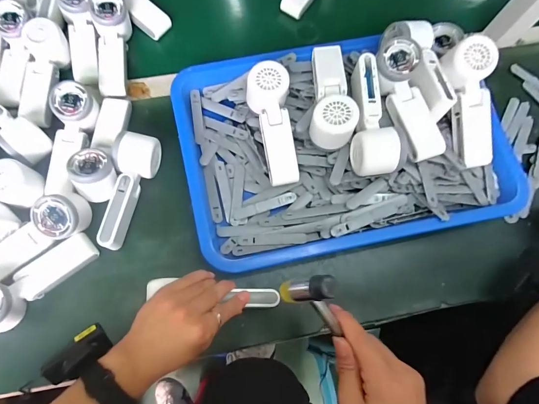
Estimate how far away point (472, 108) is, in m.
0.40
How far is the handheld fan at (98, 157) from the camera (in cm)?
43.1
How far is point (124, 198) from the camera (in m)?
0.40
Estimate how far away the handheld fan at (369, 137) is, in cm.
42.0
